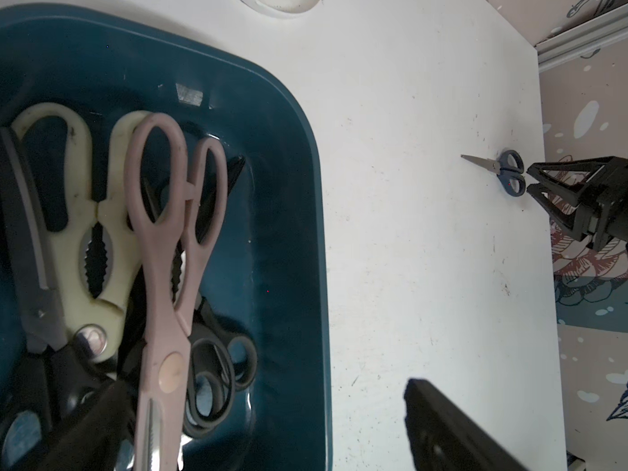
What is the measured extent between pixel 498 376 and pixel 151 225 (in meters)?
0.491

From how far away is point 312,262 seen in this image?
178 mm

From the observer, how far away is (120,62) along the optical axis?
5.03 inches

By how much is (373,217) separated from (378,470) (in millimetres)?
218

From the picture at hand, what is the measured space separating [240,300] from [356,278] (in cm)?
12.3

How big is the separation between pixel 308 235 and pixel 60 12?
0.146m

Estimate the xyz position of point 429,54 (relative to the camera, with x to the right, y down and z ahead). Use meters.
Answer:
(0.144, -0.217, 0.403)

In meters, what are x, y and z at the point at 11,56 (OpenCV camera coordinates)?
(-0.116, -0.065, 0.097)

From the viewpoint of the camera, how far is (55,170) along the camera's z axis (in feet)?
0.461

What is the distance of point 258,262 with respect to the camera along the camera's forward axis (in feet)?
0.698

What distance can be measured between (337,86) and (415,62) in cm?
14.8

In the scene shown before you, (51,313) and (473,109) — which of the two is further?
(473,109)

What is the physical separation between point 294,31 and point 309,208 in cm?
17.4

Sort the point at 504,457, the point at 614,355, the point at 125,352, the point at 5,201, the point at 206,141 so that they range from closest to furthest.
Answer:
the point at 504,457
the point at 5,201
the point at 125,352
the point at 206,141
the point at 614,355

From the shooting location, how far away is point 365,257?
0.302 m

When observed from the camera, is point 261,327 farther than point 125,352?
Yes

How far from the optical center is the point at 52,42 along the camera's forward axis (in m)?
0.104

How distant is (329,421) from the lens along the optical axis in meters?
0.173

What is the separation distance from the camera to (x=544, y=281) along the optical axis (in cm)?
58.8

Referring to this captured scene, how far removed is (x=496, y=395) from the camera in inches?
17.75

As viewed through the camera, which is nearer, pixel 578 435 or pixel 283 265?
pixel 283 265

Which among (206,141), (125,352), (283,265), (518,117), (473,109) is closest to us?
(125,352)

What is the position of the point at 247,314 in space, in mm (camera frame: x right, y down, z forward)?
(-48, 52, 212)
